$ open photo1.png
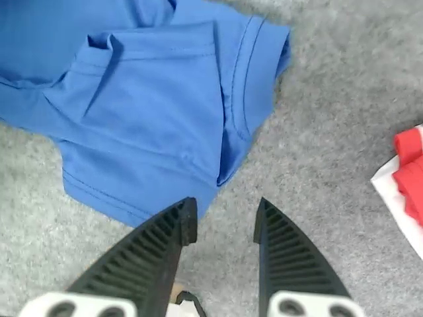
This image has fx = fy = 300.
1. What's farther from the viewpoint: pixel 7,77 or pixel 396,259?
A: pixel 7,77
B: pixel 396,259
B
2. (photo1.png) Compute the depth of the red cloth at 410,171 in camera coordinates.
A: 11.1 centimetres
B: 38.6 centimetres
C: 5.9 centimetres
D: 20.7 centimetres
D
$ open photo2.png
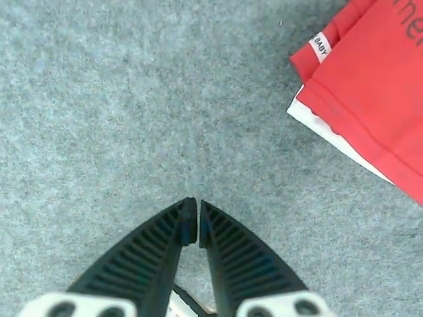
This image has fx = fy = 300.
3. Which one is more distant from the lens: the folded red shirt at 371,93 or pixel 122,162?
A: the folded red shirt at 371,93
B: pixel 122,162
B
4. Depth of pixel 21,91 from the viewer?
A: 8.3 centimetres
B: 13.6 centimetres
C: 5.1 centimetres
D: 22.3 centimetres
D
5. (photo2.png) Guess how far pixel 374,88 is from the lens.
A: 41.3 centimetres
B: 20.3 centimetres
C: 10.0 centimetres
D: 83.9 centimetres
B
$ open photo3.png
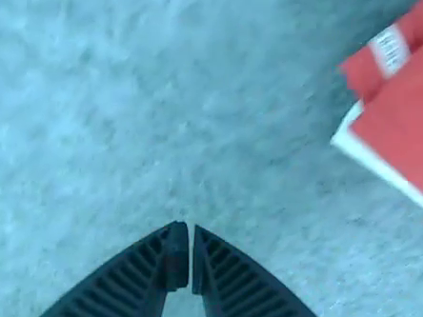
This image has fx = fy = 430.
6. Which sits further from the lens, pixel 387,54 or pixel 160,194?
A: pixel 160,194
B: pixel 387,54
A
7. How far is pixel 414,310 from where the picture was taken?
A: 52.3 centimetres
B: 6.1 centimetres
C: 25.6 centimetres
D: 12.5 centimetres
C
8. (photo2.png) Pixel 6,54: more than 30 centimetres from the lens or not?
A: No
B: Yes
A
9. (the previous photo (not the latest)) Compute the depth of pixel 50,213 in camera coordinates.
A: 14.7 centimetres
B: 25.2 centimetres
B
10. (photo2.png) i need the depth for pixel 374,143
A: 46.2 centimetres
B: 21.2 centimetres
B
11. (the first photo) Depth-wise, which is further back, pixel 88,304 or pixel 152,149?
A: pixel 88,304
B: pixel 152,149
B
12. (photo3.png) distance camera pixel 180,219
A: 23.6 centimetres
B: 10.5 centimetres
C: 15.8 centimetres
A
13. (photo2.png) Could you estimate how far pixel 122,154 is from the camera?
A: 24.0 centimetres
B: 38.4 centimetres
A
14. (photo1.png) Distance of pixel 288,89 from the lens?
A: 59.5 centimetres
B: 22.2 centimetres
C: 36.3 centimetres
B
